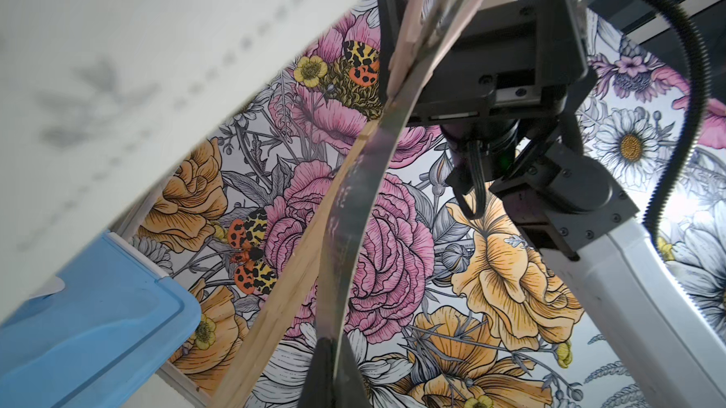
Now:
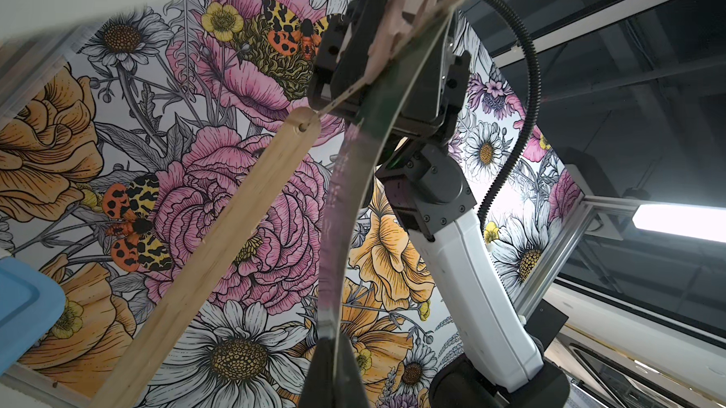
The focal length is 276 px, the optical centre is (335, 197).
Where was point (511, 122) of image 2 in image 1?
[668, 102]
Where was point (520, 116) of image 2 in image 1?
[682, 92]
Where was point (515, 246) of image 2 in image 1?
[709, 270]
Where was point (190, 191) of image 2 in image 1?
[291, 221]
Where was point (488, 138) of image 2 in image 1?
[631, 128]
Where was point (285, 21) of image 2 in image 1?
[364, 56]
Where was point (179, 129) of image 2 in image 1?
[280, 168]
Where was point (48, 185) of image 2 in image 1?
[193, 223]
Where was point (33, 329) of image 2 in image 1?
[178, 333]
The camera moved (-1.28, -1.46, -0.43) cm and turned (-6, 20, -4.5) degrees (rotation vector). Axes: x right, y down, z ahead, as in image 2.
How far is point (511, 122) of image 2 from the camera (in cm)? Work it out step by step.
Match in image 1: (668, 102)
Lens distortion: small
With the camera's turn undone = (668, 102) rotated by (6, -20, 4.5) degrees = (508, 116)
Disparity in y = 116 - 122 = -6 px, too small to triangulate
Depth ≈ 67.7 cm
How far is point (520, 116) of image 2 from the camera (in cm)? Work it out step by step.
Match in image 1: (682, 92)
Lens distortion: small
With the camera's turn undone = (682, 92) rotated by (6, -20, 4.5) degrees = (516, 110)
Disparity in y = 110 - 116 = -6 px, too small to triangulate
Depth ≈ 68.4 cm
